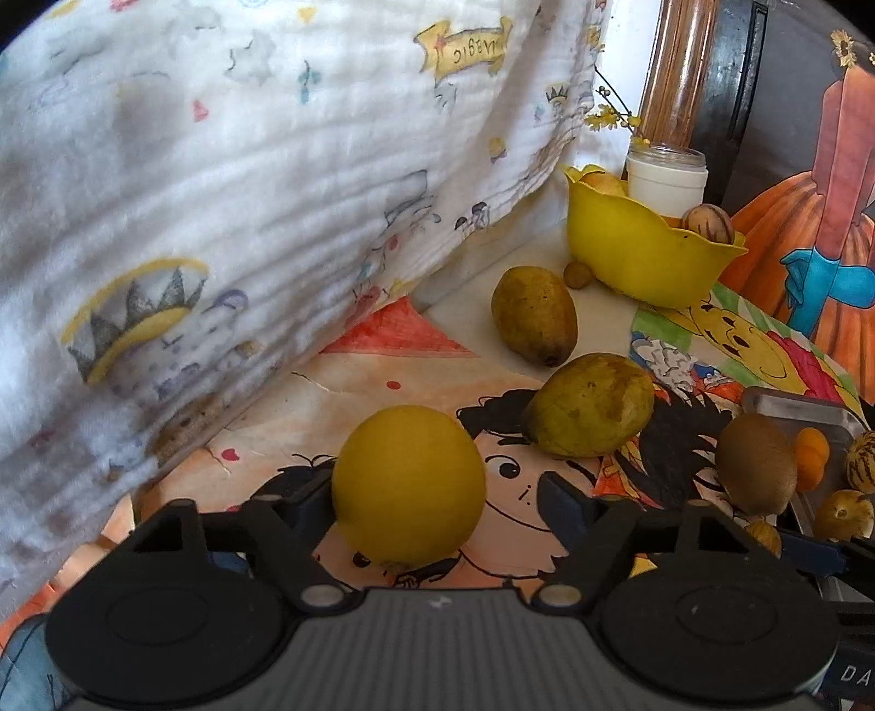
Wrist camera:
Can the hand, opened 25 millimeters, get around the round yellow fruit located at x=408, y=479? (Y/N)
N
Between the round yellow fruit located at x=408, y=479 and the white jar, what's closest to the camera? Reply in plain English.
Between the round yellow fruit located at x=408, y=479 and the white jar, the one closer to the camera is the round yellow fruit.
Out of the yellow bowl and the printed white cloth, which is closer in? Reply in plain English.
Of the two, the yellow bowl and the printed white cloth, the one nearest the camera is the printed white cloth.
